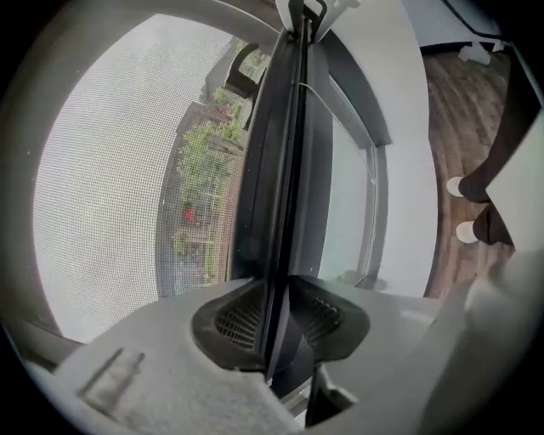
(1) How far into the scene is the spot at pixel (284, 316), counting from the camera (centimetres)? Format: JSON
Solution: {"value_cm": 11}
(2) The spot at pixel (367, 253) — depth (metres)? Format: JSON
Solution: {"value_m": 0.71}
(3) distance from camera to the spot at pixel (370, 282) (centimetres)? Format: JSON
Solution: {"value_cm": 63}
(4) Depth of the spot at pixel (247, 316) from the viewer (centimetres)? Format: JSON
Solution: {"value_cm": 8}
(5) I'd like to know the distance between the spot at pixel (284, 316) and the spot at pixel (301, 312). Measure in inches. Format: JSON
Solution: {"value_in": 1}
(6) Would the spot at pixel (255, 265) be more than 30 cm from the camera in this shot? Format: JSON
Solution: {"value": false}
